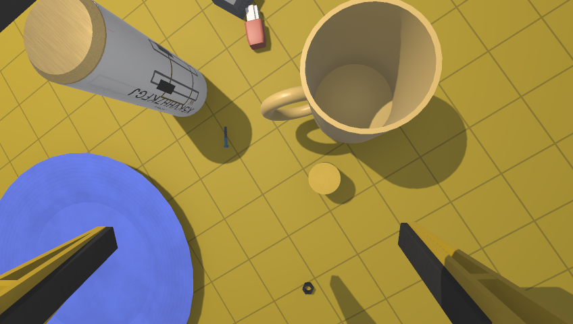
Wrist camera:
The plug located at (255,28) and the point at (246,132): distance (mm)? 99 mm.
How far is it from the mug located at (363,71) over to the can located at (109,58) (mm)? 199 mm.
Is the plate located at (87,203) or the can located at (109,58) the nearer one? The can.
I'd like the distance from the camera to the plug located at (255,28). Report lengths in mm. 253 mm.
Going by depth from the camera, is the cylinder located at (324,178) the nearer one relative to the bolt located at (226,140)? Yes.
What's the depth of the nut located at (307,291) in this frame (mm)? 261 mm.
